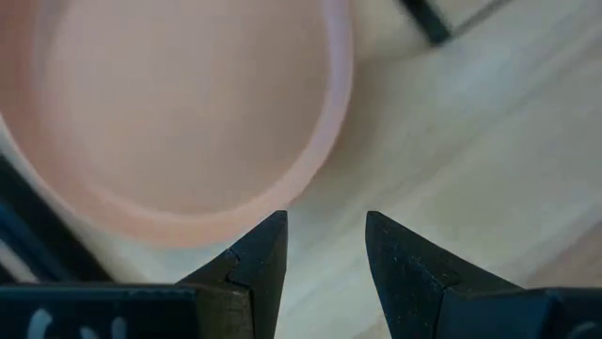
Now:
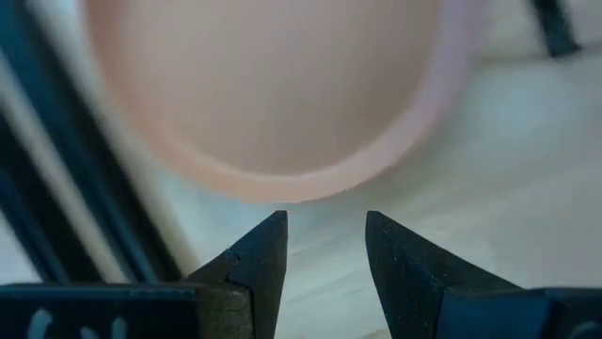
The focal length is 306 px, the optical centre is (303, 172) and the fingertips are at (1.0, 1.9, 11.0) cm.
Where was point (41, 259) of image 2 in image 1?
out of view
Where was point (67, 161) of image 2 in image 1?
[11, 245]
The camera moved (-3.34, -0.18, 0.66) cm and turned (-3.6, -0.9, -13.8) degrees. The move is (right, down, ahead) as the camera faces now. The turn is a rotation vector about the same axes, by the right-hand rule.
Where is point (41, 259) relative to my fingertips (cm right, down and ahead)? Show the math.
Same point in image 1: out of view, so can't triangulate
Depth by eye ≈ 18.4 cm
Right of the camera ≈ -16.0 cm
Down from the camera ≈ 5.3 cm
Offset = (right, down, depth) - fingertips = (-16.0, 5.3, 18.4) - (1.0, 1.9, 11.0) = (-17.0, 3.4, 7.4) cm
Between the fingers? no
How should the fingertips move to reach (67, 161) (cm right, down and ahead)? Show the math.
Same point in image 1: (11, 245)
Lens distortion: small
With the camera's turn undone = (11, 245) rotated by (3.6, 0.9, 13.8) degrees = (15, 155)
Parallax in x = 15 - 67 = -52 px
Pixels from centre = 15 - 303 = -288 px
Depth = (focal length · move right - pixels from centre · move ahead) / parallax = (306 · (-3.34) - (-288) · 0.66) / (-52) = (-1022.04 - (-190.08)) / (-52) = -831.96 / (-52) = 16.0 cm
Right of the camera ≈ -12.5 cm
Down from the camera ≈ -0.6 cm
Offset = (right, down, depth) - fingertips = (-12.5, -0.6, 16.0) - (1.0, 1.9, 11.0) = (-13.5, -2.5, 5.0) cm
Between the fingers? no
